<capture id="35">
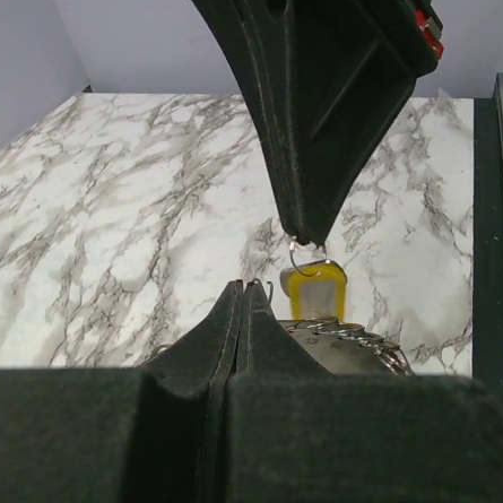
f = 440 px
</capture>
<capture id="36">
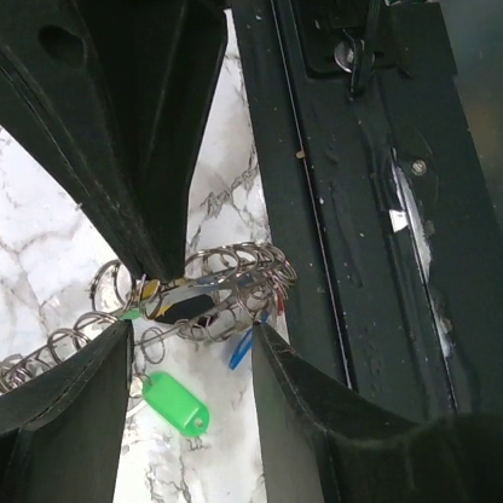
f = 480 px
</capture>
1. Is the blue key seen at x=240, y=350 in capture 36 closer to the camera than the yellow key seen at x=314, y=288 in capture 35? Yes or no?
No
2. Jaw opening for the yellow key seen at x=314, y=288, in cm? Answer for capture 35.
About 2.5 cm
